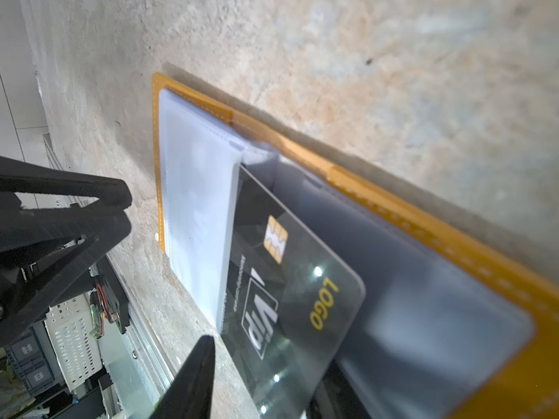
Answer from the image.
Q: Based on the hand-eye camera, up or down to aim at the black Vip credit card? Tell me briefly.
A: Up.
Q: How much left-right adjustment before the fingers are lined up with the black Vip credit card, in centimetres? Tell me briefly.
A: About 1.1 centimeters right.
